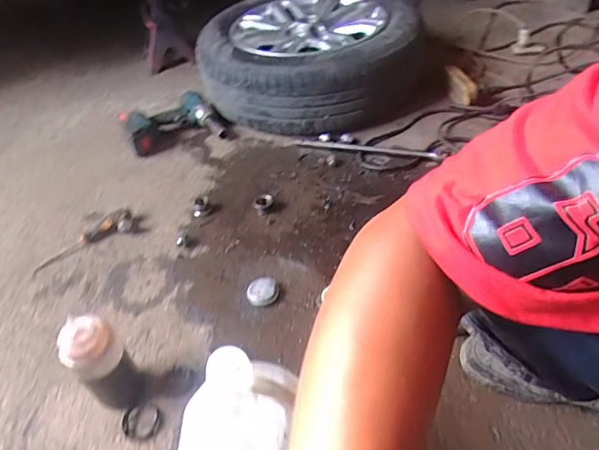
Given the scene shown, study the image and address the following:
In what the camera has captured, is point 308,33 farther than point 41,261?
Yes

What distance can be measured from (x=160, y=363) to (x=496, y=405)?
49.3 cm

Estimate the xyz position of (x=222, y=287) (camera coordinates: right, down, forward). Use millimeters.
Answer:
(-135, 110, 811)

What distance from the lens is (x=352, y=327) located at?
24.9 centimetres

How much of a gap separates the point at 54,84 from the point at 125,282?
1.003m

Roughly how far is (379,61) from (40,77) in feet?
3.822

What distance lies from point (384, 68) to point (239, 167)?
1.373ft

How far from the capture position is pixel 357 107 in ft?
3.397

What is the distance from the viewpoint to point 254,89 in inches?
41.26

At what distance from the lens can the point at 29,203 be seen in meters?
1.035

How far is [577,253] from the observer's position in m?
0.218

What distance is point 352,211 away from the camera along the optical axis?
0.918 metres

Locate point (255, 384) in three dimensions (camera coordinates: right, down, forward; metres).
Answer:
(-0.038, 0.138, 0.400)

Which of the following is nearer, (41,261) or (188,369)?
(188,369)

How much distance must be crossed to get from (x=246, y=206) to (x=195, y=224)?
113mm

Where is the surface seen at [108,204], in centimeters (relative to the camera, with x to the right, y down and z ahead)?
(-42.1, -4.5, 101.1)

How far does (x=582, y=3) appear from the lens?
4.609ft

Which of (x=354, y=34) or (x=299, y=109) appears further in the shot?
(x=354, y=34)

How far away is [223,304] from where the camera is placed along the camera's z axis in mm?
784

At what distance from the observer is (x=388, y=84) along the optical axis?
1.170m

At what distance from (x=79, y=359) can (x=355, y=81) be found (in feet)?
2.539

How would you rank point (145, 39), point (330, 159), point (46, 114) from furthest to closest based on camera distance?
point (145, 39) > point (46, 114) > point (330, 159)

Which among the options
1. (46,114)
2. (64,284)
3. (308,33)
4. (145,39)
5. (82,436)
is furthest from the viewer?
(145,39)
